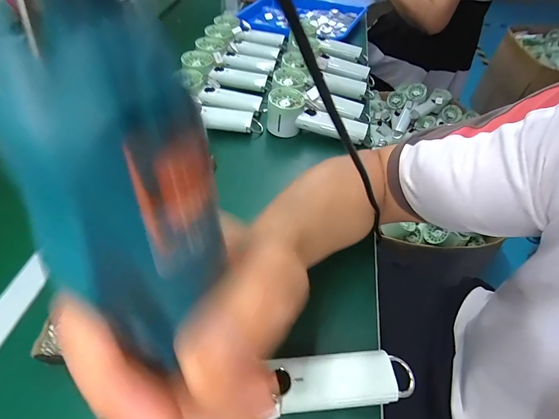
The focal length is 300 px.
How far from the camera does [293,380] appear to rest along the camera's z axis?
0.255m

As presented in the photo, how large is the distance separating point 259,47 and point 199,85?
0.246 m

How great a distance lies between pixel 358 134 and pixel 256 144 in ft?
0.605

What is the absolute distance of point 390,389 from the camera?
25.4 cm

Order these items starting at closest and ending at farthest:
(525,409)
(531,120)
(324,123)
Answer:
(531,120) < (525,409) < (324,123)

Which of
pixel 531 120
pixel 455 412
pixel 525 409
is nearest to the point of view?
pixel 531 120

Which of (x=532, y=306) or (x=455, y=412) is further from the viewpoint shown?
(x=455, y=412)

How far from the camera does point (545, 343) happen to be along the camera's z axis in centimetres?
24.0

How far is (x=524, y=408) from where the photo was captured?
0.863 feet

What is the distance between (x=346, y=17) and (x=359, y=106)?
0.503 metres

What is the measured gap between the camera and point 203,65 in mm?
620

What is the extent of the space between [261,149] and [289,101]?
100 millimetres

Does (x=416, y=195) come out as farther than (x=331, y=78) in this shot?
No

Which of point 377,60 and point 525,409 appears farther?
point 377,60

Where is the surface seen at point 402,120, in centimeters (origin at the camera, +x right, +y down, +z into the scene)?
(44.0, -31.9, 107.2)

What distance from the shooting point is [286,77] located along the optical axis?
57.2cm

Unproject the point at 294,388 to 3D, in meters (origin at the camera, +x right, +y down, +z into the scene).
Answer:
(0.012, 0.150, 0.251)

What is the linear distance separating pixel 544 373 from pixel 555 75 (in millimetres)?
1707

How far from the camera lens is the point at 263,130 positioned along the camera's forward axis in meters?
0.547

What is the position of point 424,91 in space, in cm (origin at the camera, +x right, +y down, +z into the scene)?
(49.5, -40.2, 101.6)

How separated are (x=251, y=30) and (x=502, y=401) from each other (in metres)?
0.822

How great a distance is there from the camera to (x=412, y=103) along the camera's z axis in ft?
3.283

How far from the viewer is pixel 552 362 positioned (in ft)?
0.772
